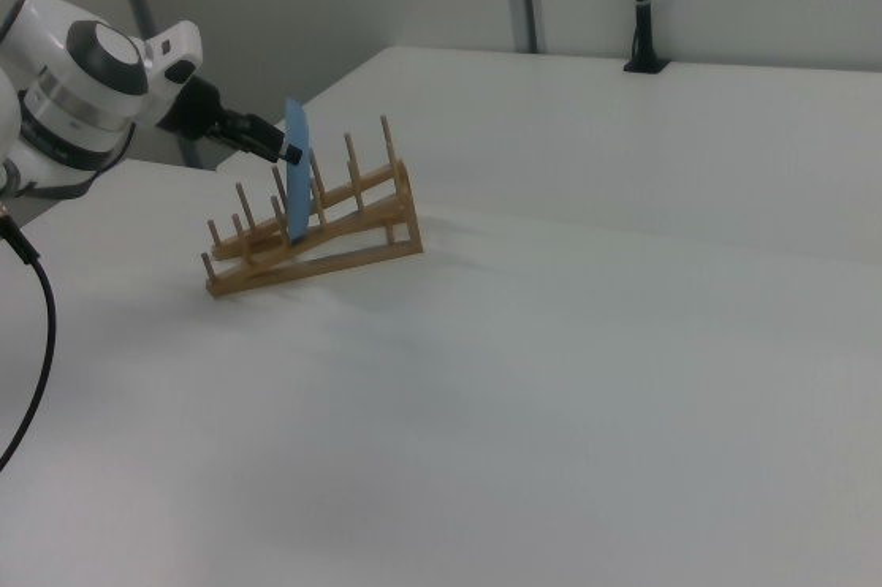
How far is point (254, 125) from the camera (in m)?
1.141
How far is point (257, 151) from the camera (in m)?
1.248
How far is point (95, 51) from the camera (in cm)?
95.7
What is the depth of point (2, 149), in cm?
79.2
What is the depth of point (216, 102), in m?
1.137
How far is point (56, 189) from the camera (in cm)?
99.0
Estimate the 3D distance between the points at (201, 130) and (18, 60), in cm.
20.7
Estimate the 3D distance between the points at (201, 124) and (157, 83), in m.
0.077
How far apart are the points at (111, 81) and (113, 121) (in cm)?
4.3
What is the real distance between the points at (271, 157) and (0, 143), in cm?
49.7
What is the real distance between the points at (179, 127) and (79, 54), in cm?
18.4
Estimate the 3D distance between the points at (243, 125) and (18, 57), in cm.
24.5
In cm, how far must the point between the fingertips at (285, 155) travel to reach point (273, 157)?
2.5
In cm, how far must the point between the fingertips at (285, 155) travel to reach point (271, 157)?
2.5
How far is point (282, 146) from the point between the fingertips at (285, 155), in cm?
4.4
